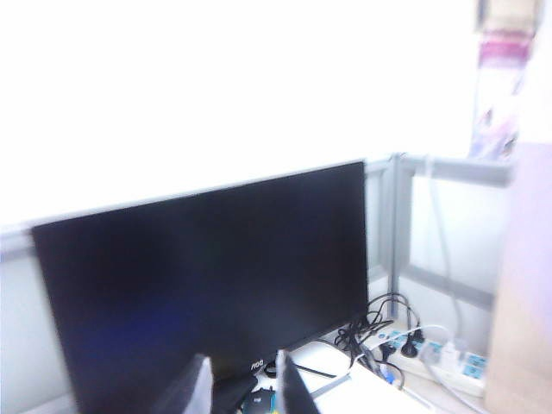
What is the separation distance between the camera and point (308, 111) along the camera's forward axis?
769 millimetres

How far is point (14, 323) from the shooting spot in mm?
549

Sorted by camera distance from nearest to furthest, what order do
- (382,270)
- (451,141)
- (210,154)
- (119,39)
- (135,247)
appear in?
(135,247)
(119,39)
(210,154)
(382,270)
(451,141)

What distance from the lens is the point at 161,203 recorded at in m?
0.522

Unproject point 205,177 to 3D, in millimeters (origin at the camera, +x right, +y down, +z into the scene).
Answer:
(-133, -53, 670)

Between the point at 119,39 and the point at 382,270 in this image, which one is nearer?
the point at 119,39

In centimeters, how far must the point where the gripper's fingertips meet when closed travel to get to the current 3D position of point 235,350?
58.6

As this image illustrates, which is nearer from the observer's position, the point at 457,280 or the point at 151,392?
the point at 151,392

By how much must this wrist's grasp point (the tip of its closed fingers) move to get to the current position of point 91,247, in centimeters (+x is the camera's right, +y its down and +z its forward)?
(-22.7, 1.0, 39.0)

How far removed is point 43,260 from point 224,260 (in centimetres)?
23.3

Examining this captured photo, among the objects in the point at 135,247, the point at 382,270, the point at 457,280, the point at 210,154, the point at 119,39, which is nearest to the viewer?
the point at 135,247

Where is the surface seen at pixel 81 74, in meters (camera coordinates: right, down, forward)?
(-0.272, -0.180, 0.531)

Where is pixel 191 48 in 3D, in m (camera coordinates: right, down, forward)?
(-0.143, -0.247, 0.609)

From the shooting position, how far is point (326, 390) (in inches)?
28.56

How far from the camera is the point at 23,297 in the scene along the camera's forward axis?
54.9 centimetres

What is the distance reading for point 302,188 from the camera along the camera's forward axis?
0.642 meters

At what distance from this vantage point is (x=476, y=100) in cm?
107.6

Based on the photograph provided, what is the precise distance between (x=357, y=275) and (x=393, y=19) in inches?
21.84

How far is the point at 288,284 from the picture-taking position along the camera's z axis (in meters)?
0.674

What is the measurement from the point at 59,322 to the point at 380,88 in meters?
0.748

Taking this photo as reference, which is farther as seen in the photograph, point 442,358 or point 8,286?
point 442,358

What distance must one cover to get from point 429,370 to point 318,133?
54.4 centimetres

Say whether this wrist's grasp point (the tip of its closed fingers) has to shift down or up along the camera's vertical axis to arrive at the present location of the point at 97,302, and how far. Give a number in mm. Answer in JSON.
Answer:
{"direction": "down", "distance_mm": 82}

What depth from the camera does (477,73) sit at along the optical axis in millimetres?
1054

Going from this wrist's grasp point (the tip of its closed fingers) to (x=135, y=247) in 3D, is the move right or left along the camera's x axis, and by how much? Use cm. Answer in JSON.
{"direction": "left", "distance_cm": 18.4}

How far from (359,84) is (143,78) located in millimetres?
453

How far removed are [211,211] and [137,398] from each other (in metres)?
0.289
